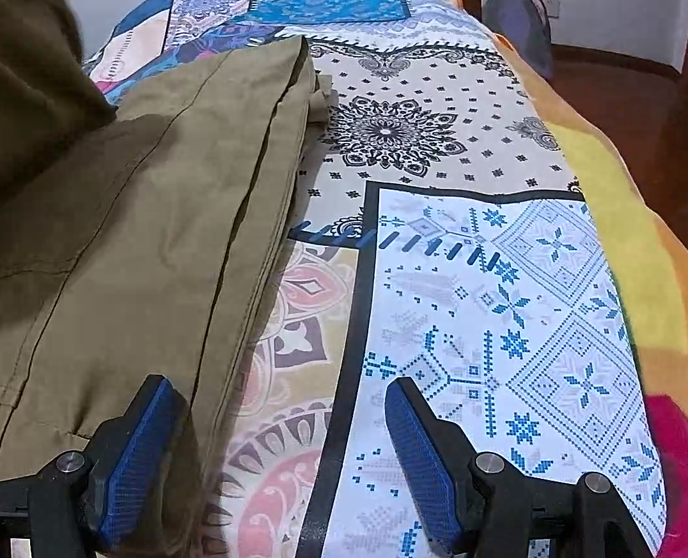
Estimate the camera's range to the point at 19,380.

The depth is 10.0 centimetres.

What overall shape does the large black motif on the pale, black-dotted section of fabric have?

A round, flower-like medallion

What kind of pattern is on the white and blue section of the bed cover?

It has pixel-like snowflakes and diamonds that resemble cross-stitch.

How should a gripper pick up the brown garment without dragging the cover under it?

Pinch a raised fold or edge of the garment gently and lift it straight up before moving it sideways.

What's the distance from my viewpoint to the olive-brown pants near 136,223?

It's 14.9 centimetres away.

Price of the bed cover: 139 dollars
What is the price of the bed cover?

139 dollars

